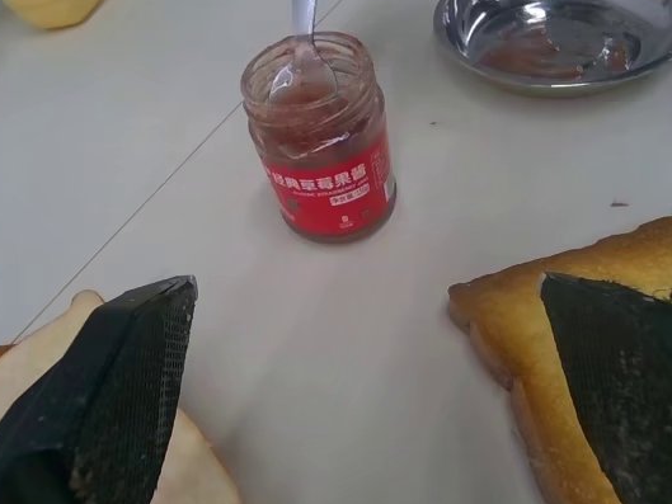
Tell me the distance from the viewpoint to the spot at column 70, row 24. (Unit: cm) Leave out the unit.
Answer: 43.5
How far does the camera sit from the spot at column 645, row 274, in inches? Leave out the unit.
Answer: 7.2
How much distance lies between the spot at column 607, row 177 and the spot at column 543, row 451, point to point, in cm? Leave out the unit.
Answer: 13.9
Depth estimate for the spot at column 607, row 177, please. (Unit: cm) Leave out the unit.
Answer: 23.3
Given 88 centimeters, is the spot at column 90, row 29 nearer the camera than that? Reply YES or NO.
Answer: YES.
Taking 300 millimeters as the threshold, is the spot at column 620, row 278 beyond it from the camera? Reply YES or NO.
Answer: NO.
